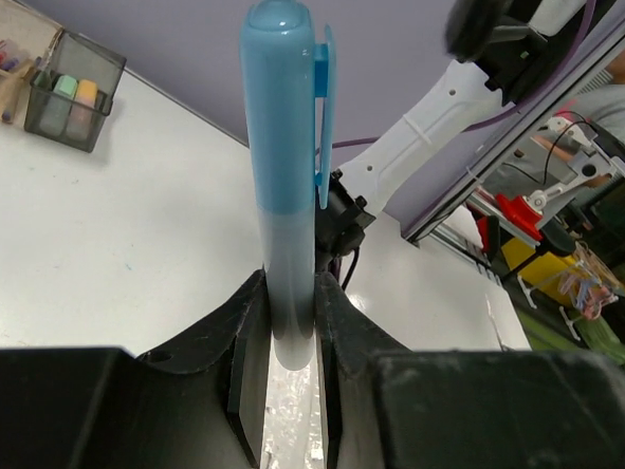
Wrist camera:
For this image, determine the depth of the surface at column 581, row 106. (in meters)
1.447 m from the camera.
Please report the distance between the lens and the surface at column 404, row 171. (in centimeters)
The camera is 46.9 cm from the surface at column 404, row 171.
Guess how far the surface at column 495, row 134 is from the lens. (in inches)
Depth: 29.5 in.
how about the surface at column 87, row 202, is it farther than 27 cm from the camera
yep
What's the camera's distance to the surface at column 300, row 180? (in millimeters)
About 99 mm from the camera.
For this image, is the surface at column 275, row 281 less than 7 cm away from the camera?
nope
